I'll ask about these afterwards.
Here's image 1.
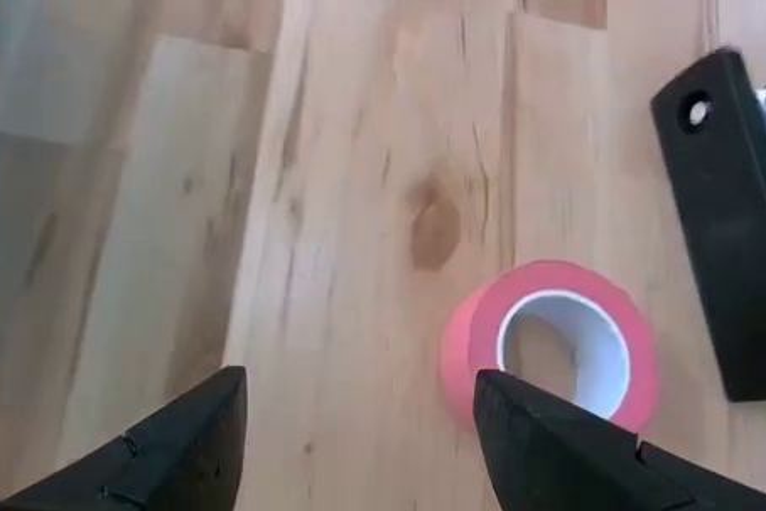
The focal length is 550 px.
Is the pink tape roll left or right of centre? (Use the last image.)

right

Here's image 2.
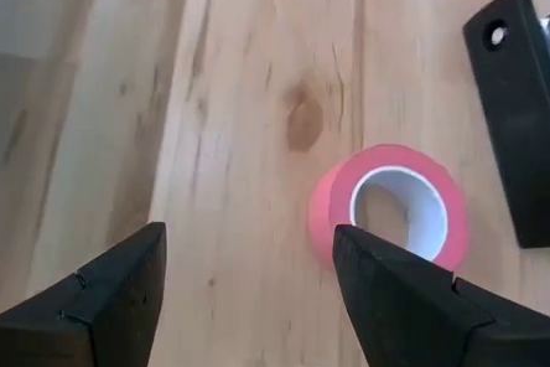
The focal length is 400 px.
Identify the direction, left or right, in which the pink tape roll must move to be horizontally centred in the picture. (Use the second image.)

left

